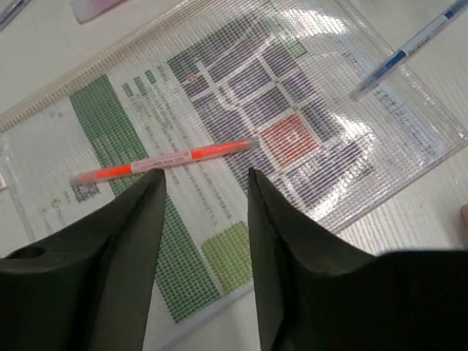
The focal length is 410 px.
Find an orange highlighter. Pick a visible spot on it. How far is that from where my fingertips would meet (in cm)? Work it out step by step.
Where the fingertips would meet: pixel (206, 179), depth ≈ 14.9 cm
Orange highlighter: pixel (182, 158), depth ≈ 32.2 cm
Forward = object depth - fingertip depth = 32.2 - 14.9 = 17.3 cm
Right of the fingertips ≈ -2.5 cm
Down from the fingertips ≈ 0.3 cm
Distance = sqrt(forward^2 + right^2 + down^2) = sqrt(17.3^2 + (-2.5)^2 + 0.3^2) = 17.5 cm
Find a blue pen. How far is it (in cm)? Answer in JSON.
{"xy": [461, 5], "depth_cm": 33.8}
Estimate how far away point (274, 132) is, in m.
0.33
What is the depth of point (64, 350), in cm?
6.4
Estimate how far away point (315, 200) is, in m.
0.31
